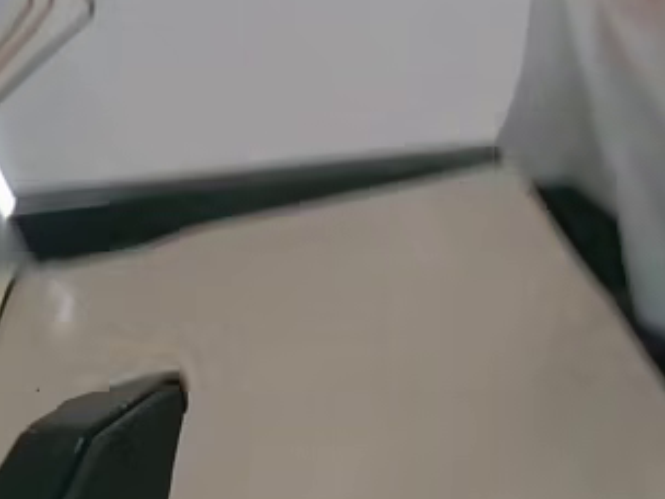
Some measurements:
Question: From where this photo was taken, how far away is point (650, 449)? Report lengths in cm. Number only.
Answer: 36.9

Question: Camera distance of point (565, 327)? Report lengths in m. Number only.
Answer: 0.464

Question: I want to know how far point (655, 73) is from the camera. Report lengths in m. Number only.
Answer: 0.543

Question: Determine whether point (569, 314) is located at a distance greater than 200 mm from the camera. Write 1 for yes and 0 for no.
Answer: 1

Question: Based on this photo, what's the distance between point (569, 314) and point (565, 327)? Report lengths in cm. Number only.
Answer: 1.2

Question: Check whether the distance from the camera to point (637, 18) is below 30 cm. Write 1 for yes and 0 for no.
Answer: 0

